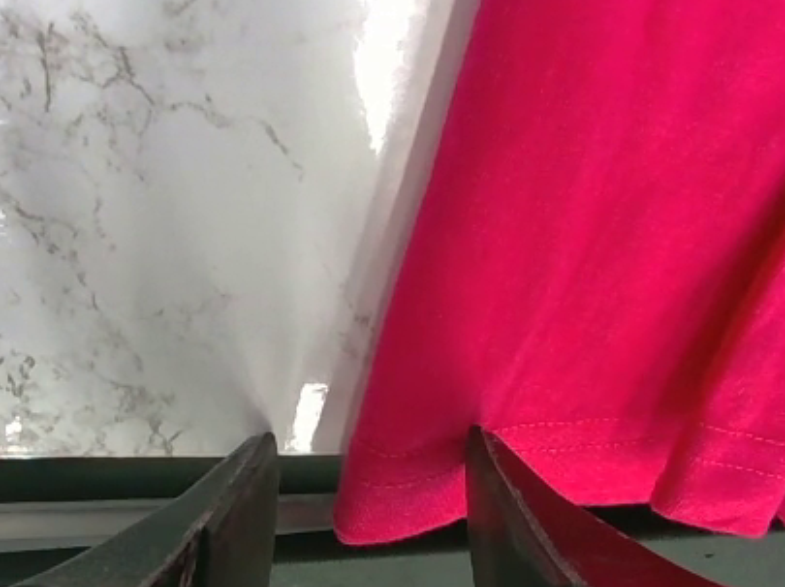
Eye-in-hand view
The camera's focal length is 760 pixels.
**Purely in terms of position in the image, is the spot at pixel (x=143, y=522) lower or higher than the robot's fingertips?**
lower

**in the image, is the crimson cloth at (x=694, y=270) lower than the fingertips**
no

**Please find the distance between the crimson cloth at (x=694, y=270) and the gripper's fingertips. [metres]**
0.073

